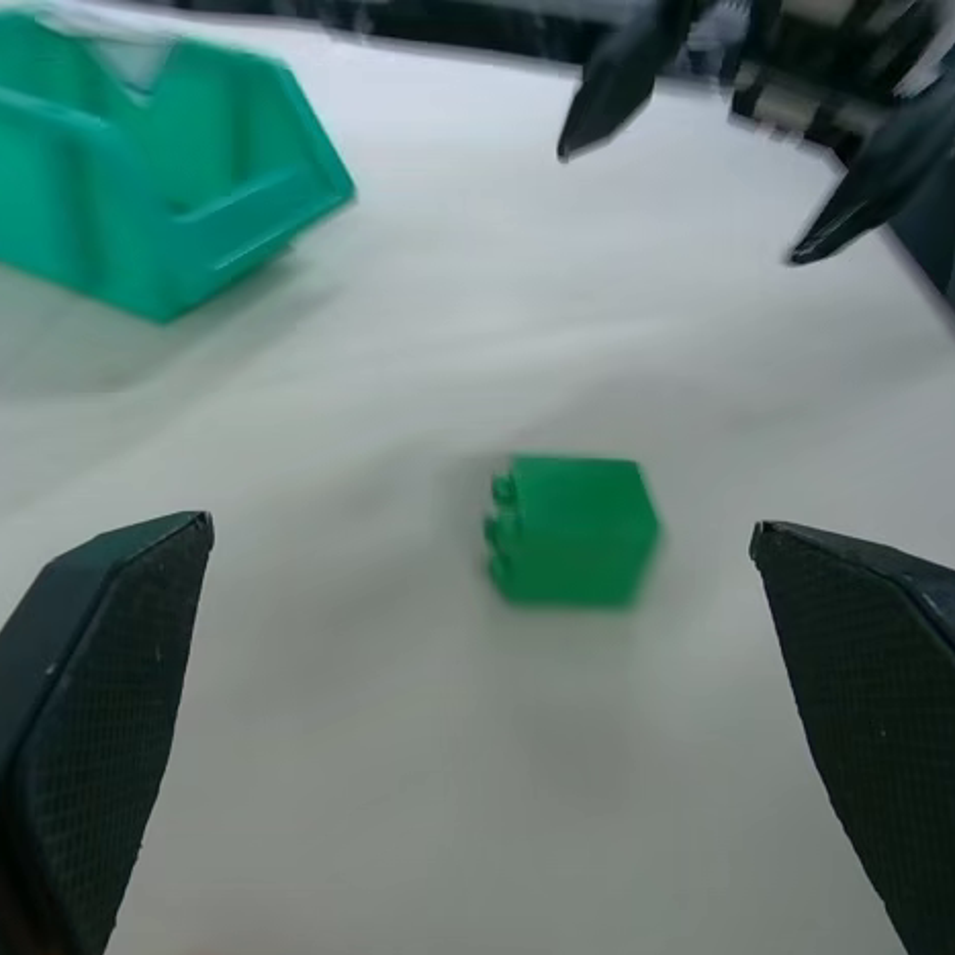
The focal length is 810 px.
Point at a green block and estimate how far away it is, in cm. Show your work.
Location: (571, 530)
Edges: (485, 528), (659, 534)
Span in pixels = √((659 − 485)² + (534 − 528)²) = 174 px
Actual span ≈ 4.7 cm
Distance from the camera = focal length × actual span / span in pixels = 810 × 4.7 / 174 = 21.9 cm
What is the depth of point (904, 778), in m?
0.072
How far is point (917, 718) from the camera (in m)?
0.070
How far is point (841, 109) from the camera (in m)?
0.262
